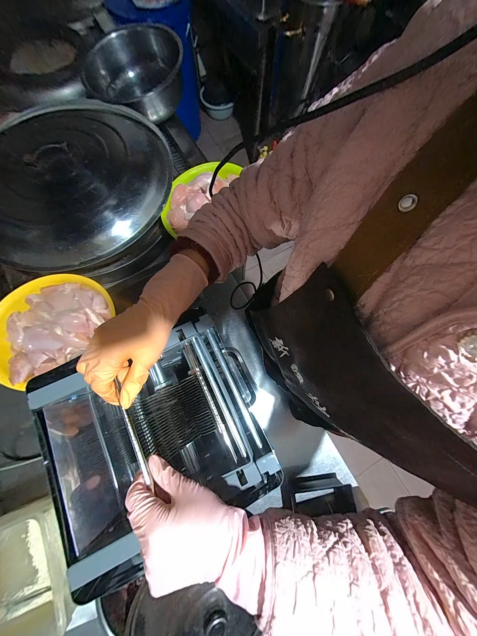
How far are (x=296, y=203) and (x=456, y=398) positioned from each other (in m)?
0.23

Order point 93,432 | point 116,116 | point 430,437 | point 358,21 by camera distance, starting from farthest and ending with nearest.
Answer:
point 358,21, point 116,116, point 93,432, point 430,437

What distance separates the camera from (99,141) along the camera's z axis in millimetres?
621

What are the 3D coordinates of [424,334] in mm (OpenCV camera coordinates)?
(113, 10, 124)

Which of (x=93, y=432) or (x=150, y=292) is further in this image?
(x=93, y=432)

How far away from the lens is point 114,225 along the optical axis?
1.860 feet

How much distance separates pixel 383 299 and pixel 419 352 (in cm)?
4.3

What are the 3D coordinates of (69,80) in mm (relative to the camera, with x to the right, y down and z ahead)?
(-733, -1032, 883)

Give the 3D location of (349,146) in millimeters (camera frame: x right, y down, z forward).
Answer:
(78, -120, 142)

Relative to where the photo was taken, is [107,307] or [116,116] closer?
[107,307]

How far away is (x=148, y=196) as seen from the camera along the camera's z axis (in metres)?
0.61

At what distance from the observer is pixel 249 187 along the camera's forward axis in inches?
10.76

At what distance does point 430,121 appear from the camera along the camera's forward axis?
0.12m

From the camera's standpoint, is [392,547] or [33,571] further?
[33,571]

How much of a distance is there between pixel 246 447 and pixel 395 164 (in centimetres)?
34.4

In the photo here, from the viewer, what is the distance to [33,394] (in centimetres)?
28.4

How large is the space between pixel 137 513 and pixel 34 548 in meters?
0.49

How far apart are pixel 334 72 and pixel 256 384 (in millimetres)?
1467

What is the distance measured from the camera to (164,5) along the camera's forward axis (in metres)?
1.29

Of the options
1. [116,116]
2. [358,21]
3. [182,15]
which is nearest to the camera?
[116,116]

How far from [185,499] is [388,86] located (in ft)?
1.19

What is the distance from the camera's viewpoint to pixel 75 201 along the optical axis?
1.794ft

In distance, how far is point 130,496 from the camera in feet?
0.68
